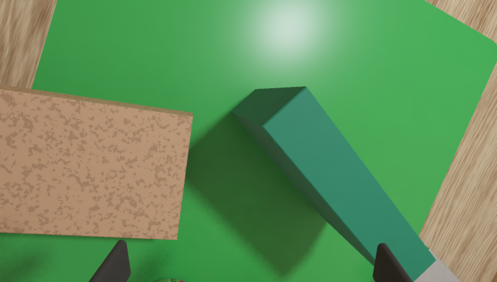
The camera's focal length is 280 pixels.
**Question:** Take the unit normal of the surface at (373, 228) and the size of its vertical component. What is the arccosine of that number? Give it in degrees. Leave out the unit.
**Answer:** 0

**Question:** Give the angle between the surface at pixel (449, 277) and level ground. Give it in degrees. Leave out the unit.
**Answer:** 0

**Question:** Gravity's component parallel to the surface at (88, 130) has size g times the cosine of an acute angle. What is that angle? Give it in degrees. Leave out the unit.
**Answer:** 90

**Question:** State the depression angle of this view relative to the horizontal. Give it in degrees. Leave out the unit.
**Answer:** 75

